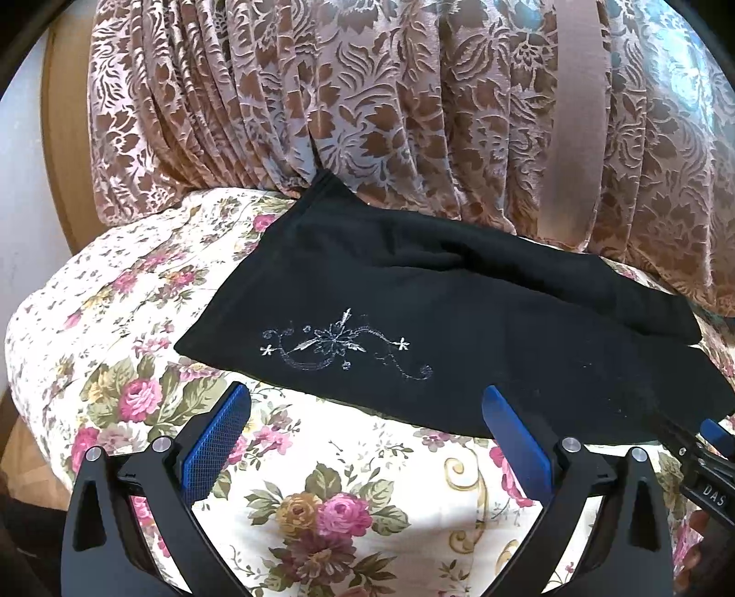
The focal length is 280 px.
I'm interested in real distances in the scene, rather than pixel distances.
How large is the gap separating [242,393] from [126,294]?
0.386 metres

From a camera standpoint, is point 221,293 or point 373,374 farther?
point 221,293

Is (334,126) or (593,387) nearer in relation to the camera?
(593,387)

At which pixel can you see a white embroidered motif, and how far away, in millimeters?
(339, 344), 252 millimeters

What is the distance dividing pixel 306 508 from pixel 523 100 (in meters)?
0.612

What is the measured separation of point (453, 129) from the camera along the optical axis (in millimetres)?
403

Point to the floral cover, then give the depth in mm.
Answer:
[344,496], 158 mm

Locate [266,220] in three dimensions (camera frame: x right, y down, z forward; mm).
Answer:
(-180, -155, 465)

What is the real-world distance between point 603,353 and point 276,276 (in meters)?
0.410

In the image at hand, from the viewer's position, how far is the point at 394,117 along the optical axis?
0.385 metres

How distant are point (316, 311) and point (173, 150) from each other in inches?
22.46

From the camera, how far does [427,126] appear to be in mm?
391

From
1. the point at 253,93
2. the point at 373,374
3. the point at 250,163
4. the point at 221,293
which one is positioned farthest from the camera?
the point at 250,163

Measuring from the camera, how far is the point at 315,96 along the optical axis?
1.241 feet

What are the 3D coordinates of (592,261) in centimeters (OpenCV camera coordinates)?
(38.3, -7.8, 36.7)

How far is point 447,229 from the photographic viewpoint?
1.170 ft

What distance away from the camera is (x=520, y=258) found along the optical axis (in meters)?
0.323

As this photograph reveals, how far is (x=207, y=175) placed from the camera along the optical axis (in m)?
0.521

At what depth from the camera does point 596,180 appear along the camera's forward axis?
0.324 m
